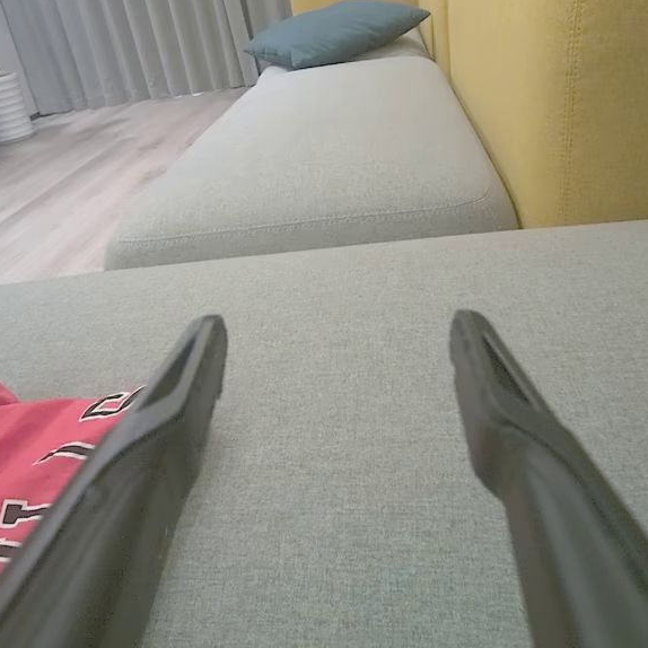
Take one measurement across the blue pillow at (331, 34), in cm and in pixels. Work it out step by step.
Actual span ≈ 54.6 cm
Edge pixels: (256, 58), (416, 8)
Apparent span = √((416 - 256)² + (58 - 8)²) = 168 px
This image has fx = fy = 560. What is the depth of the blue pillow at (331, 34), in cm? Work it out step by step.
Depth = focal length · actual span / apparent span = 560 · 54.6 / 168 = 182.0 cm
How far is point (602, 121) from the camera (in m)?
0.560
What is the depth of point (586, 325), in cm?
35.3
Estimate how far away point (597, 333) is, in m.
0.346
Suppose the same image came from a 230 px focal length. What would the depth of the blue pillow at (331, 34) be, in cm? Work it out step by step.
Depth = focal length · actual span / apparent span = 230 · 54.6 / 168 = 74.8 cm
